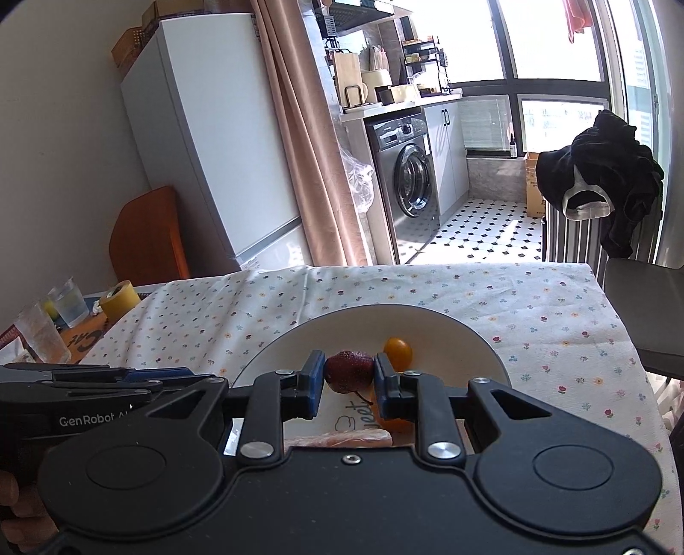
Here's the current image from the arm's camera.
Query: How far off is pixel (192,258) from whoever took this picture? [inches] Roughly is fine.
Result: It's about 44 inches away.
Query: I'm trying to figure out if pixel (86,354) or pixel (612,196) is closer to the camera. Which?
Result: Pixel (86,354) is closer to the camera.
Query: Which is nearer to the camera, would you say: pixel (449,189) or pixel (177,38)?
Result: Pixel (177,38) is in front.
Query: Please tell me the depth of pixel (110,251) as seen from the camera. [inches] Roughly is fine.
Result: 42 inches, roughly.
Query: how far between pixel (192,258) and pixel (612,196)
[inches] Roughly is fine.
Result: Approximately 58 inches.
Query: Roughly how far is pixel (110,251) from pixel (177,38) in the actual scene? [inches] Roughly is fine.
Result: I get 35 inches.
